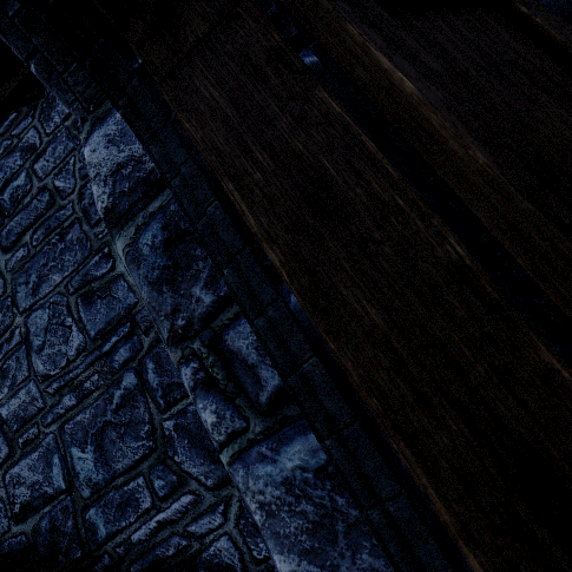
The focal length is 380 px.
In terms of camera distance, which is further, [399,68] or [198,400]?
[198,400]

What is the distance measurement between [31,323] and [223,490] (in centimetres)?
291

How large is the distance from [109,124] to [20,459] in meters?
3.95

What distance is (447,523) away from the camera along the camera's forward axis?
2.26 feet

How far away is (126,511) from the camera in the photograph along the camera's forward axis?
3600mm

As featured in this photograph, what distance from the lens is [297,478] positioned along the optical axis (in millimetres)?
1350

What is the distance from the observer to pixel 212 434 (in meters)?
1.57

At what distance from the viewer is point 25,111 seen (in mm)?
5029

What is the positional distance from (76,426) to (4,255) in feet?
7.61

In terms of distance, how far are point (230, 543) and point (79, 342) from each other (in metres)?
2.47

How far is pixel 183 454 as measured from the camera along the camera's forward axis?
344 centimetres

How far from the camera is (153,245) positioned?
1763mm

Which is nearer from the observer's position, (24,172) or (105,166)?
(105,166)

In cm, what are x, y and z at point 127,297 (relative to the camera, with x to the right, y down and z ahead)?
(-156, 12, 394)

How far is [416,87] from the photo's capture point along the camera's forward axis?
0.74 m

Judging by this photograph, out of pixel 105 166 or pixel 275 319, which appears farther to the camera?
pixel 105 166

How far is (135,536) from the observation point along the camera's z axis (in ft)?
11.6

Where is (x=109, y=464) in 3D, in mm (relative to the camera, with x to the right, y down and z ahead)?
(-1660, 1695, 3756)

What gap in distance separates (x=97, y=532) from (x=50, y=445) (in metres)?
1.01

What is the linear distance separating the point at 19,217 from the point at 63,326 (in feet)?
5.16

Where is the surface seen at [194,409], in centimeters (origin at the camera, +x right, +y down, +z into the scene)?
(-80, 110, 345)

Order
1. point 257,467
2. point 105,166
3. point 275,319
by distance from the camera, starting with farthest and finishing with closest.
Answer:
1. point 105,166
2. point 257,467
3. point 275,319

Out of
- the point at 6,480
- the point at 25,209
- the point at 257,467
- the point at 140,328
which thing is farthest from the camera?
the point at 25,209
